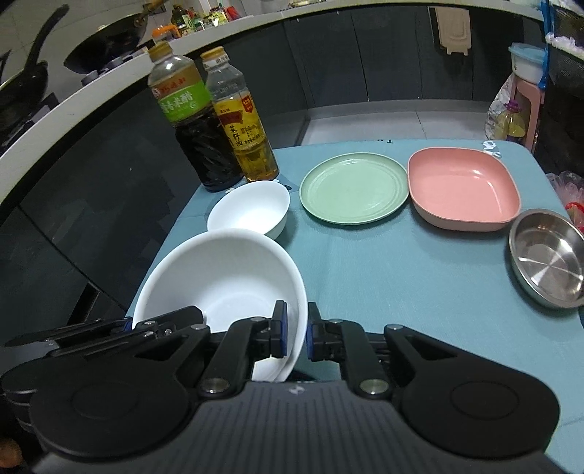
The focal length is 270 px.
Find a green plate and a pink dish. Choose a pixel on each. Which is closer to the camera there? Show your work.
Green plate: at (353, 188), depth ≈ 34.5 cm
Pink dish: at (462, 190), depth ≈ 29.0 cm
Compare the depths: 29.0 < 34.5
Answer: pink dish
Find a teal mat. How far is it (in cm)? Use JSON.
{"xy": [402, 274], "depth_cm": 25.0}
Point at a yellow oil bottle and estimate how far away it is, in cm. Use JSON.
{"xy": [243, 128], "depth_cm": 34.0}
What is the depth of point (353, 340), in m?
0.083
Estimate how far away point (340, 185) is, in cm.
35.5
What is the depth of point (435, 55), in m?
1.091
